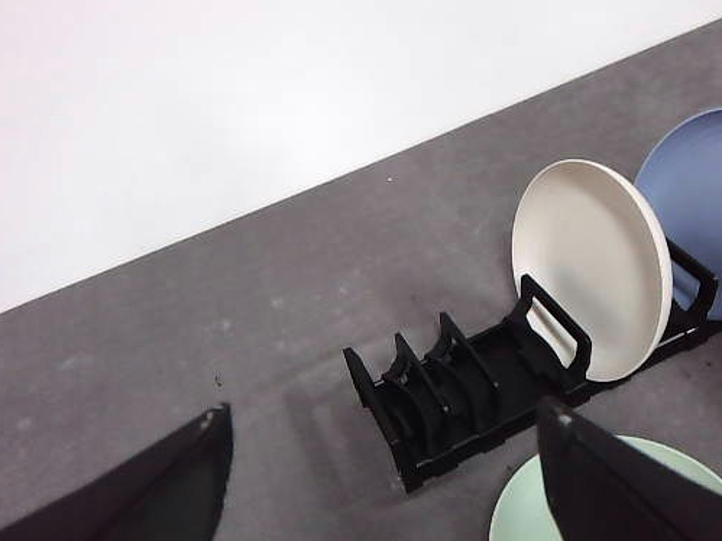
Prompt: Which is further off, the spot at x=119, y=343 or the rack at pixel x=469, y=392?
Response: The spot at x=119, y=343.

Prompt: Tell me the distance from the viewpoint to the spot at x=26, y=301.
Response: About 35.6 inches.

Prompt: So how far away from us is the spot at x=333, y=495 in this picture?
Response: About 23.3 inches.

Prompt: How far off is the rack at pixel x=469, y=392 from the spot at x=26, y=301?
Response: About 24.8 inches.

